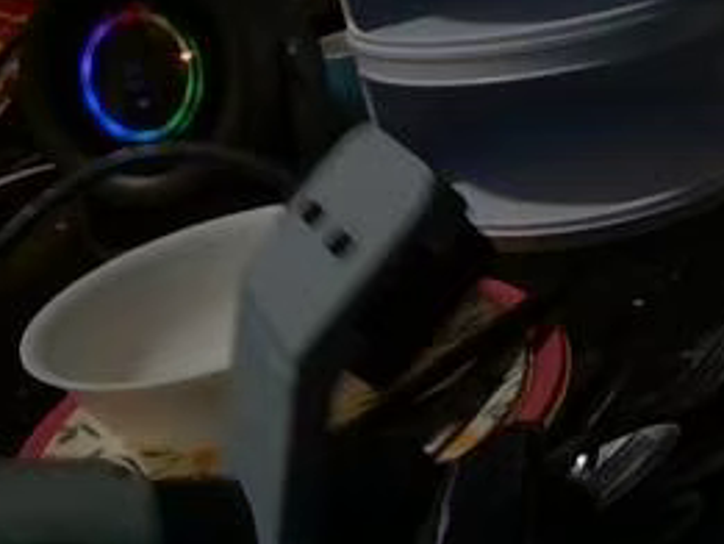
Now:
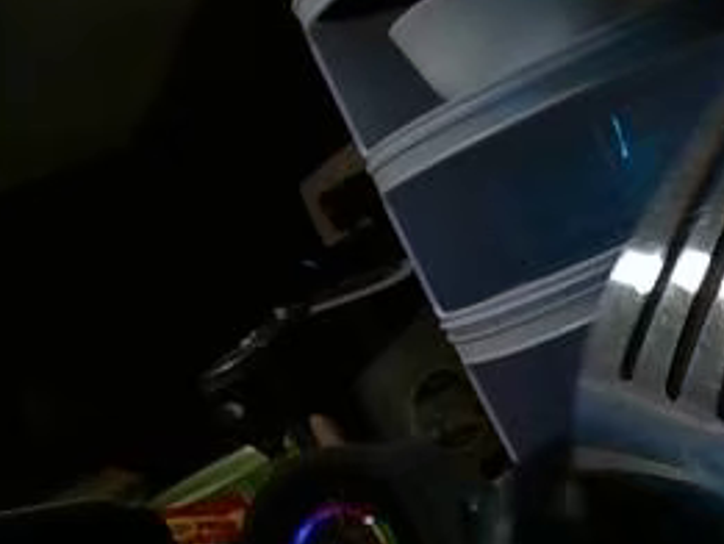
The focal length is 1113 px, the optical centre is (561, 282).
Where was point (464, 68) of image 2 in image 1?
out of view
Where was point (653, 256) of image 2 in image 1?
moved
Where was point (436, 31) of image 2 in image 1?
out of view
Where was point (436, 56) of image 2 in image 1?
out of view
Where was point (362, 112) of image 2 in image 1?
out of view
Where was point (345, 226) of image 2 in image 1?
out of view
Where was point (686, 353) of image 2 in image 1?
on the gripper
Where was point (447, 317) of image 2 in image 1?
out of view
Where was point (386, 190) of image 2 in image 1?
out of view
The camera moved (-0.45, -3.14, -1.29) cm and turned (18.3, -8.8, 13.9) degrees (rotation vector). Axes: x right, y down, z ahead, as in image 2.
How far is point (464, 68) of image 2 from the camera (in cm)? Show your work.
In image 1: out of view, so can't triangulate
Depth by eye ≈ 55.8 cm
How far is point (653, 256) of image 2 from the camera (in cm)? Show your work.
In image 1: it moved, so can't triangulate
Depth by eye ≈ 10.3 cm
